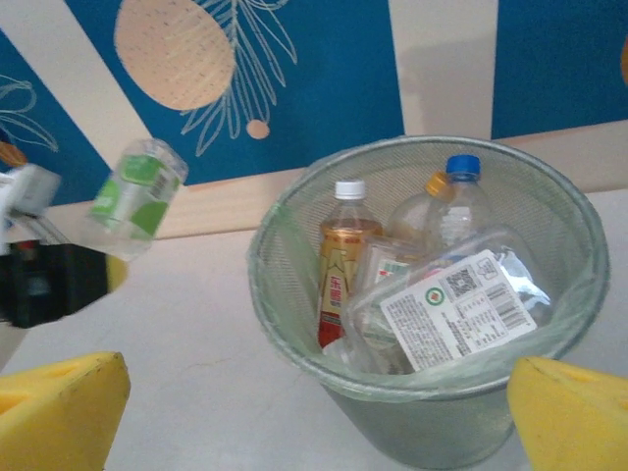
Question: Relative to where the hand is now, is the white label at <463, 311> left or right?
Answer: Right.

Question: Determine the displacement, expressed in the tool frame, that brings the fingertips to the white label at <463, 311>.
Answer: Right 4.0 inches, then down 3.7 inches, then forward 5.7 inches.

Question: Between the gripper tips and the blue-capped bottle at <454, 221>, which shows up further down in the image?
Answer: The gripper tips.

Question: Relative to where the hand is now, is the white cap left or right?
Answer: Right.

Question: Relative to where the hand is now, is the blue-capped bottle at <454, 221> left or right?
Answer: Right.

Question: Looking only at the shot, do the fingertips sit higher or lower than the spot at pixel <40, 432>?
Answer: Higher.

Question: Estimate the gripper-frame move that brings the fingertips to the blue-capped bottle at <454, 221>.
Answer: Right 4.9 inches, then down 2.8 inches, then forward 9.7 inches.

